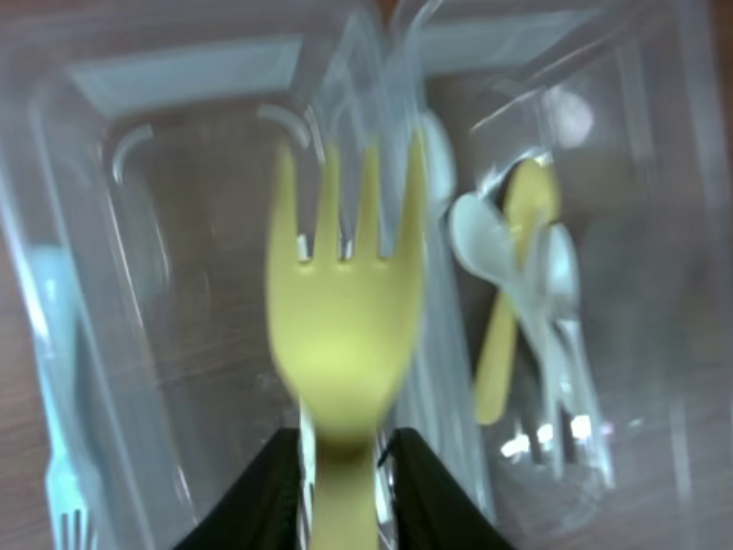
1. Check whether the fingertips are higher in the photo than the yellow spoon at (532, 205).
no
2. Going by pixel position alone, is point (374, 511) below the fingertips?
yes
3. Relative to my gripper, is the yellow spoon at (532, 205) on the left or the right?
right
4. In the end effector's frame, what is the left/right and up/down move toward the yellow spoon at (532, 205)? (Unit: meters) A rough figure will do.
0.11 m to the right, then 0.02 m down
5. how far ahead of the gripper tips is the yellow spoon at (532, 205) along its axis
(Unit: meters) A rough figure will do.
roughly 0.21 m
